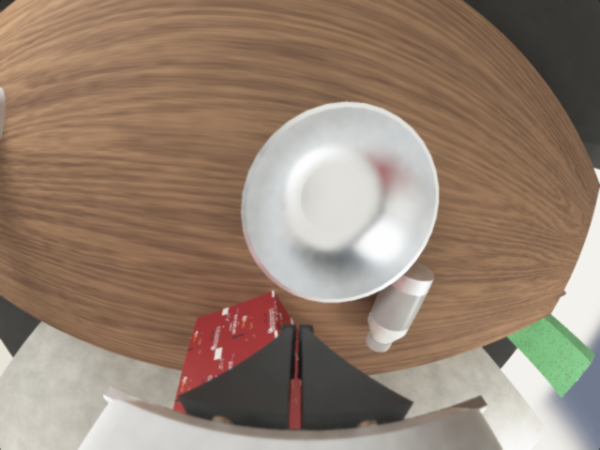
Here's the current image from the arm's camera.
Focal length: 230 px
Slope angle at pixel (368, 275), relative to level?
63 degrees

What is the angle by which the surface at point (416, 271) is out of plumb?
0 degrees

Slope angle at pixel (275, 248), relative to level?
58 degrees

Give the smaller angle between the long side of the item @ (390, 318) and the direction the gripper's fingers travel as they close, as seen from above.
81 degrees

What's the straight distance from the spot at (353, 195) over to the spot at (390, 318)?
12 cm

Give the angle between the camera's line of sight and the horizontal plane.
68 degrees

